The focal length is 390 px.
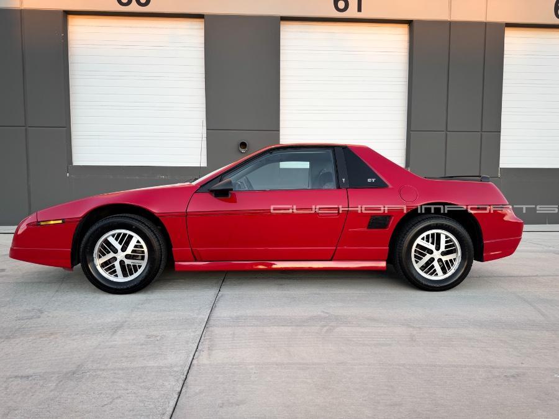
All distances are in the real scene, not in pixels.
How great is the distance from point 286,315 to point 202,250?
1060 millimetres

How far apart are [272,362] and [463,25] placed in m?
9.07

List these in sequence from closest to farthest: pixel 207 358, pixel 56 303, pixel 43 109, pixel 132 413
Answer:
pixel 132 413 < pixel 207 358 < pixel 56 303 < pixel 43 109

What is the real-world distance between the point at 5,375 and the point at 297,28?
330 inches

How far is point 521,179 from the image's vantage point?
903 centimetres

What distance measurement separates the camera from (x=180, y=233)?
3.61 m

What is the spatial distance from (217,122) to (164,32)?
89.1 inches

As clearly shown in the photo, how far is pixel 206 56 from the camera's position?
27.6 feet

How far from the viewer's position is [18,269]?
15.2 ft

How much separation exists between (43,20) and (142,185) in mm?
3933

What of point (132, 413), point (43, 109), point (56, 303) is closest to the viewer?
point (132, 413)

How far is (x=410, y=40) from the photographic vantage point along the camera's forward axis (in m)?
8.73

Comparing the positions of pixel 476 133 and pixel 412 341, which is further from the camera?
pixel 476 133

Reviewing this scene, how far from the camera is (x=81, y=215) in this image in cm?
359

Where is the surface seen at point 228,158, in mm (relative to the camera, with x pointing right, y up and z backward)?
(-1116, 1122, -8609)

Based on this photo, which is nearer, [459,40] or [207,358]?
[207,358]

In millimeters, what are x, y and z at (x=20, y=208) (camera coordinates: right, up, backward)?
(-5587, 13, -8438)

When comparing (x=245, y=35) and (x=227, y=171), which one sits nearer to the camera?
(x=227, y=171)

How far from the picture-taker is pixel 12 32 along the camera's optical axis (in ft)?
26.7

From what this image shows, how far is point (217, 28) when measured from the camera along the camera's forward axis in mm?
8352

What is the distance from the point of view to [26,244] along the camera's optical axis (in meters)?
3.61

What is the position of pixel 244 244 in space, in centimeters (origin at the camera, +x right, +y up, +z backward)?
(-33, -32, -365)

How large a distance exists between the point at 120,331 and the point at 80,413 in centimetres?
98
